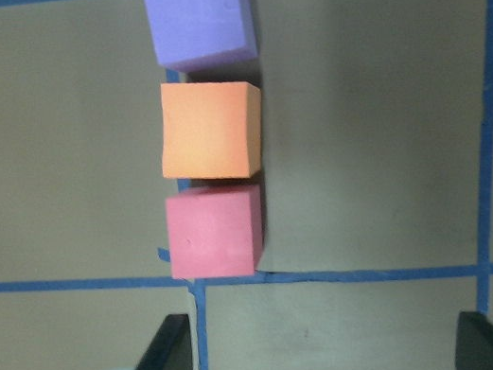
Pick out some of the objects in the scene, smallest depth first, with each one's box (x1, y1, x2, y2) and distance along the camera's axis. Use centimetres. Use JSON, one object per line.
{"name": "orange cube", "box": [162, 82, 261, 179], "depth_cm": 28.8}
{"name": "pink cube", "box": [166, 185, 262, 278], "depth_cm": 30.5}

